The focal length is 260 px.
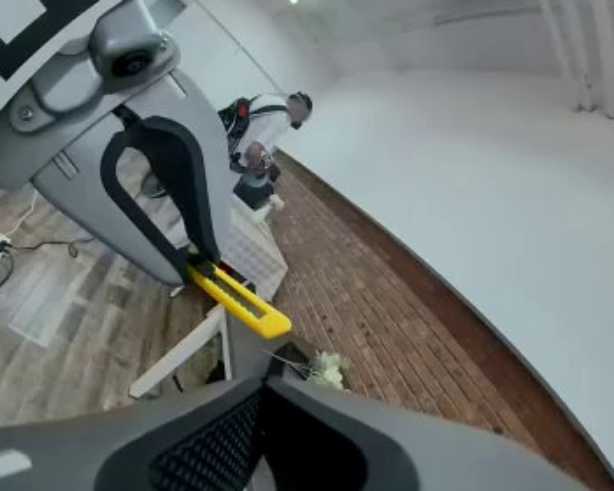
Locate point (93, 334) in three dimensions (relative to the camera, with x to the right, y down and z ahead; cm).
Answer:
(-105.7, 44.9, 103.7)

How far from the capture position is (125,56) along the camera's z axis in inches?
2.96

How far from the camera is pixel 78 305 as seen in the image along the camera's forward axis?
104.9 centimetres

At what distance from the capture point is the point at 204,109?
0.13m

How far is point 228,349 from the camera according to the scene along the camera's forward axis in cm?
73.2

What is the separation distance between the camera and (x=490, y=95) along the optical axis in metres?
1.71

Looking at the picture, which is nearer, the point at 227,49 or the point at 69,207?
the point at 69,207

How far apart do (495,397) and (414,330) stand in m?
0.49

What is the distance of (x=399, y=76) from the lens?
112.23 inches

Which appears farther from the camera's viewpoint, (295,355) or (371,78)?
(371,78)

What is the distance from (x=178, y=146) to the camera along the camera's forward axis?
132 millimetres

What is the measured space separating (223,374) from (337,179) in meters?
1.81

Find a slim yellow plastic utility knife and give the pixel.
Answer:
[239, 302]

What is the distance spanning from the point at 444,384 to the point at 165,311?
1688 mm

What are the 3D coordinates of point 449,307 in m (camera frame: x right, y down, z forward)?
(0.712, 0.301, 1.241)

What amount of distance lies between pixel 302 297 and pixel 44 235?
1.74m

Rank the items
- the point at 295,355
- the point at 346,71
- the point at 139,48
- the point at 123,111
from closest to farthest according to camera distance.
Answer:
the point at 139,48 < the point at 123,111 < the point at 295,355 < the point at 346,71

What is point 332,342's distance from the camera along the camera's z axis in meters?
1.53
